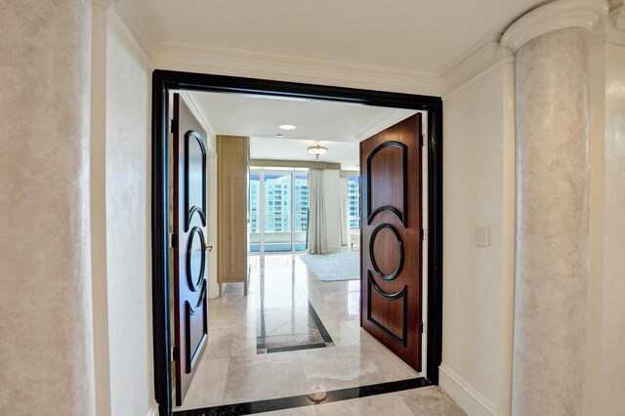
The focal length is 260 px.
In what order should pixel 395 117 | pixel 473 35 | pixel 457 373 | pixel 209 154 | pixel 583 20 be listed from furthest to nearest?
pixel 209 154
pixel 395 117
pixel 457 373
pixel 473 35
pixel 583 20

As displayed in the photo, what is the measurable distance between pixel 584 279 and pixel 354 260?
18.3 ft

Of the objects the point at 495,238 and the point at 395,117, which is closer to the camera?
the point at 495,238

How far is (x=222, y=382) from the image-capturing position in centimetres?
198

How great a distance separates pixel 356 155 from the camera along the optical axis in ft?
21.9

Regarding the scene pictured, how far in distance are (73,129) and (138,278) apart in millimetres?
872

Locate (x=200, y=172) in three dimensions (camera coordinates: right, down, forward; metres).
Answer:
(-0.98, -0.31, 2.25)

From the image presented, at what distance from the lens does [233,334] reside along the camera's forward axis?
2746 millimetres

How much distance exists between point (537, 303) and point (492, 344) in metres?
0.43

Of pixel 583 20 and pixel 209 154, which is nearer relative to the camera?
pixel 583 20

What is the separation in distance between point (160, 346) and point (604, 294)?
7.92 feet

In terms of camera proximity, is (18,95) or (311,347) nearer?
(18,95)

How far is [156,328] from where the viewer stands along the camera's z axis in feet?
5.01

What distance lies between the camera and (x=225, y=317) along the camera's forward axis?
317 centimetres

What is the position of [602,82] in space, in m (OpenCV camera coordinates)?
(1.46, -0.63, 1.30)

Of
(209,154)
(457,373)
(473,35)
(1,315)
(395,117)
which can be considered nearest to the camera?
(1,315)

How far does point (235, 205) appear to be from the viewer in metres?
3.93

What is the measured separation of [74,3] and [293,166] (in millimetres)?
6565

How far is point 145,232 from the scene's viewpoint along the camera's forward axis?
4.76 ft

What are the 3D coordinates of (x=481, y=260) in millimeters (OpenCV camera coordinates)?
(1040, 321, 1581)

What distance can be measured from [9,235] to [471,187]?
6.79 feet

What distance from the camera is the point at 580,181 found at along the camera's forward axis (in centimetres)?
118

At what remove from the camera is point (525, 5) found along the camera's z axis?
1203mm
